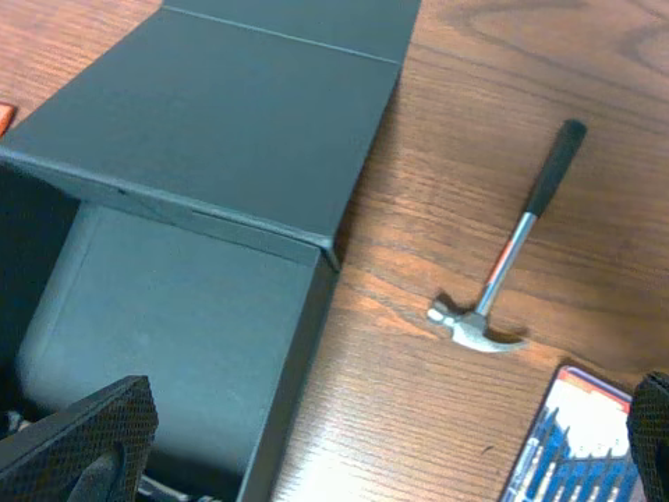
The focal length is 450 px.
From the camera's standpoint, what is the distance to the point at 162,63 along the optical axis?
1.073 feet

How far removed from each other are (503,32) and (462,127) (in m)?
0.088

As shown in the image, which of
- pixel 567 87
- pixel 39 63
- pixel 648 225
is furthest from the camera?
pixel 39 63

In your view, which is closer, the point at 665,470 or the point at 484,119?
the point at 665,470

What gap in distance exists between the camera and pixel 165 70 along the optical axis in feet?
1.058

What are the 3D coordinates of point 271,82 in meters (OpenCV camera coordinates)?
(-0.044, -0.118, 0.321)

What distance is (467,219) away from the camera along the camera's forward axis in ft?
1.043

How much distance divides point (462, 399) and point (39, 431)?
0.876 feet

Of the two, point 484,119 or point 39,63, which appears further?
point 39,63

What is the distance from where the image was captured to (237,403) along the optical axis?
30.3cm

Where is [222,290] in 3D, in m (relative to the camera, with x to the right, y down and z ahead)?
(-0.077, 0.027, 0.319)

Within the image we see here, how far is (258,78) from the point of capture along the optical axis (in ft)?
1.060

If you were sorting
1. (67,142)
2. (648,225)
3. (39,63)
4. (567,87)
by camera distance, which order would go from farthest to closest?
(39,63), (567,87), (648,225), (67,142)

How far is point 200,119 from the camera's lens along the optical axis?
0.957ft

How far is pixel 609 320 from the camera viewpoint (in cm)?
29.5

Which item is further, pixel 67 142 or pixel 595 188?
pixel 595 188

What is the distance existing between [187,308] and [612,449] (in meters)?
0.297

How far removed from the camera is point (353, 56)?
348 millimetres

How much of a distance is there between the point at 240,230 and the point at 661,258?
0.938 ft

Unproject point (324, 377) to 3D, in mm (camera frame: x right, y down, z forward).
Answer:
(-6, 85, 306)

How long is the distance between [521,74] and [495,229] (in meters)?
0.125

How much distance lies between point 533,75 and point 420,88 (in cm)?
8.7

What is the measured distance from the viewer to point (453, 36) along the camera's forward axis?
0.346m
